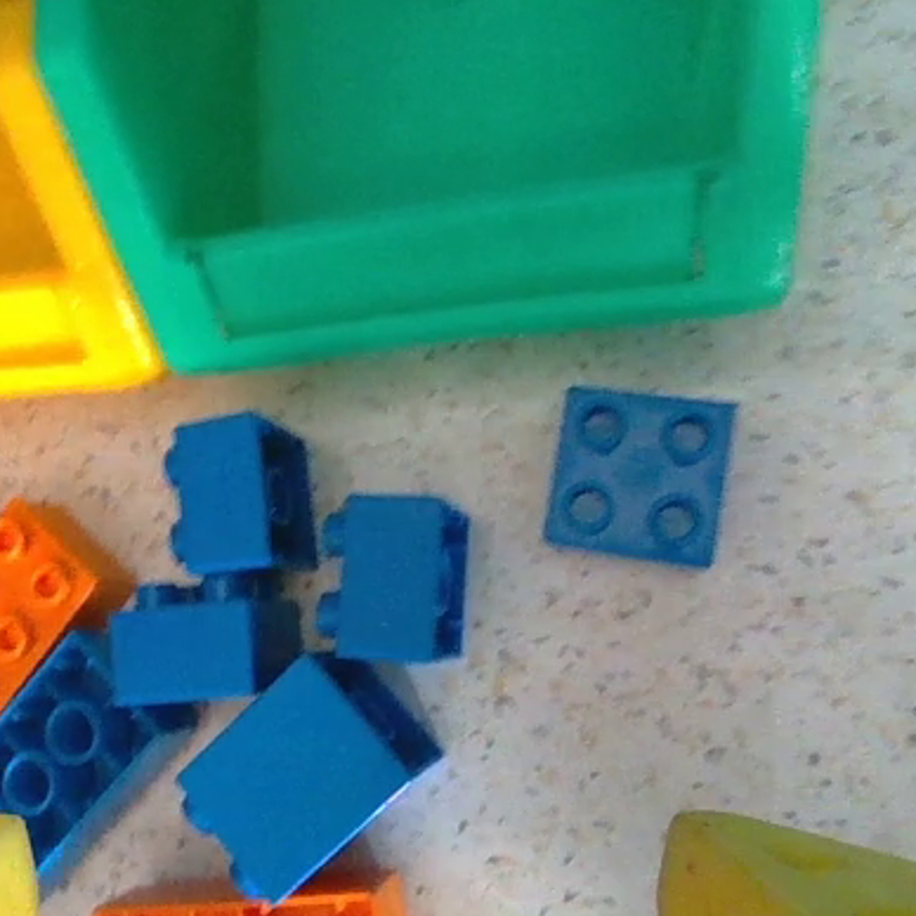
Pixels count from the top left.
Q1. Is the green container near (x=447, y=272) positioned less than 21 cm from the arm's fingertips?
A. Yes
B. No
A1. A

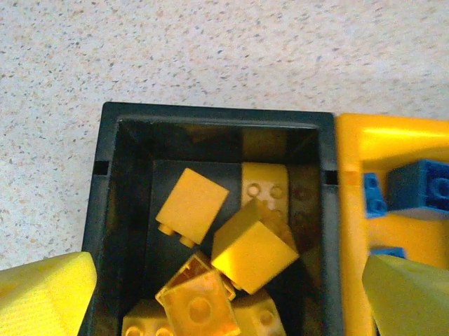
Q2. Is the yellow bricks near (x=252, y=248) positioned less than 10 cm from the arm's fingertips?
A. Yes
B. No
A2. A

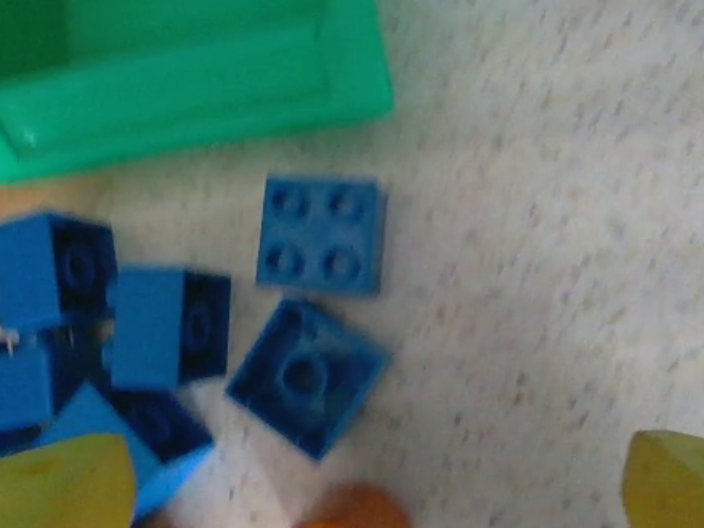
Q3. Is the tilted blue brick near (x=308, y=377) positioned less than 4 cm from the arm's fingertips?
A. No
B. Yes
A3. A

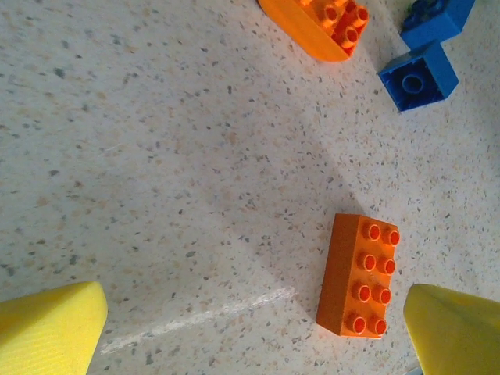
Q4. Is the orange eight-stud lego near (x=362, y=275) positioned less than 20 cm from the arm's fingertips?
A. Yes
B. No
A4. A

